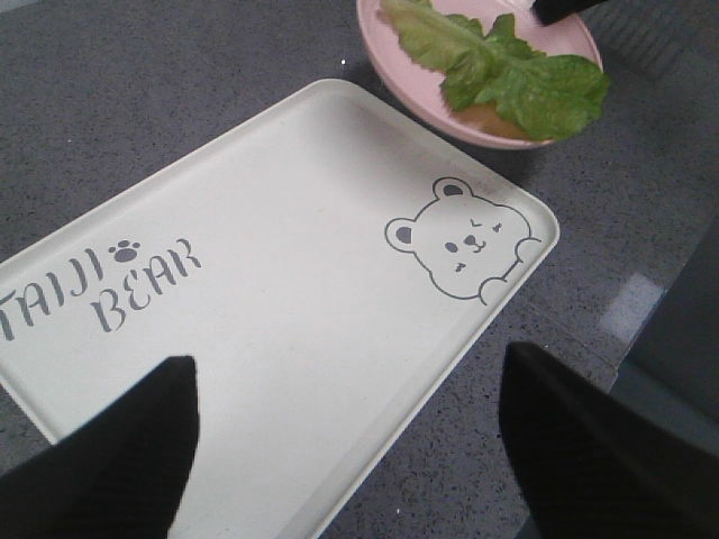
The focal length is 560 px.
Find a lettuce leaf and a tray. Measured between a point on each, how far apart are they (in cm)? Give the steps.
Lettuce leaf: at (551, 96), depth ≈ 43.7 cm
Tray: at (293, 255), depth ≈ 41.6 cm
Gap across the image ≈ 23.5 cm
Depth gap = 43.7 − 41.6 = 2.1 cm
Straight-line distance = √(gap across the image² + depth gap²) = √(23.5² + 2.1²) = 23.6 cm
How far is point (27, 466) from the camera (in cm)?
7.7
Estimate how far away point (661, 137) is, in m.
0.567
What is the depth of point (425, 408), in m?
0.360
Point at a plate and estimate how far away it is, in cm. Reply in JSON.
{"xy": [412, 83], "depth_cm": 44.5}
